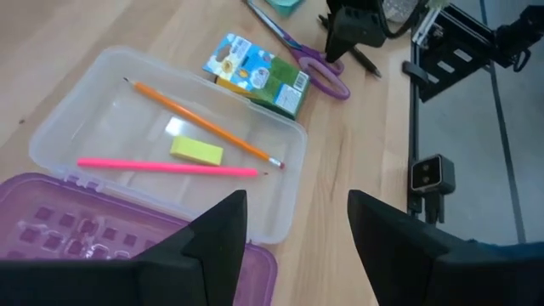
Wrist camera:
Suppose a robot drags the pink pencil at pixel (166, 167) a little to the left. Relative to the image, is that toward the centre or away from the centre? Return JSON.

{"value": "away from the centre"}

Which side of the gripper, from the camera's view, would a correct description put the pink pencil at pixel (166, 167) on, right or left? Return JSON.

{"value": "left"}

